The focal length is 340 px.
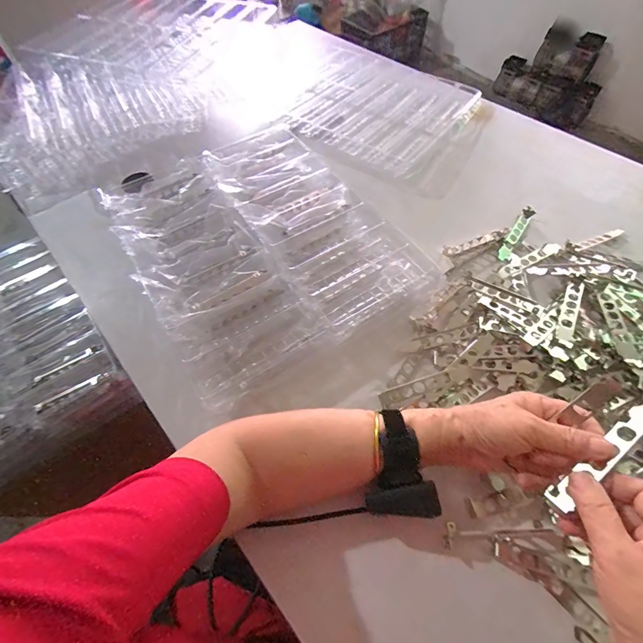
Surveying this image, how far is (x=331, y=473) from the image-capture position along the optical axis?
1.104ft

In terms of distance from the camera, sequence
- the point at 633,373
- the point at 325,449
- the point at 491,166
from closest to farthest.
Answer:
1. the point at 325,449
2. the point at 633,373
3. the point at 491,166

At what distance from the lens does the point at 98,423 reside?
64.3 centimetres

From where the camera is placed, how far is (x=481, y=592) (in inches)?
12.95

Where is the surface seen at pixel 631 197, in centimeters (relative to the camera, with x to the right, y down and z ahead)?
(56.3, -22.5, 61.9)

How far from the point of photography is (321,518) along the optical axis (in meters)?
0.35

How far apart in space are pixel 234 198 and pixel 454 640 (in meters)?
0.58

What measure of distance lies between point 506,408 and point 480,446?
4.4 centimetres

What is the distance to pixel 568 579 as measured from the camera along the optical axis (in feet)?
1.09

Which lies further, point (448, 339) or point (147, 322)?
point (147, 322)

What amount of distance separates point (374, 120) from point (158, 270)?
58.8cm

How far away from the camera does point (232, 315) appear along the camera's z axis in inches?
17.87

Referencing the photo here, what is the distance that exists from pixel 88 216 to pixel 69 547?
2.080 feet

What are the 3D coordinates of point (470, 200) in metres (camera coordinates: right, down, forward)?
(0.280, -0.226, 0.639)

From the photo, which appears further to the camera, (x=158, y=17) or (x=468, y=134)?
(x=158, y=17)

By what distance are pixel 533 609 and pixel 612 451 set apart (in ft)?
0.56

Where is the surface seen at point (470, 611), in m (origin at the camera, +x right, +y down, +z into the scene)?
(0.142, 0.275, 0.324)

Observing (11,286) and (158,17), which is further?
(158,17)

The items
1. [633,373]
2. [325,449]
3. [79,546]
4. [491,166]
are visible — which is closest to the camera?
[79,546]

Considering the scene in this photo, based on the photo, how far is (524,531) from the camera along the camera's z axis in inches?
13.74

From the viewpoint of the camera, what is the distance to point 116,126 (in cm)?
66.5

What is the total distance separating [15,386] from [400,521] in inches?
25.86

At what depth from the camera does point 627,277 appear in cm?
49.0
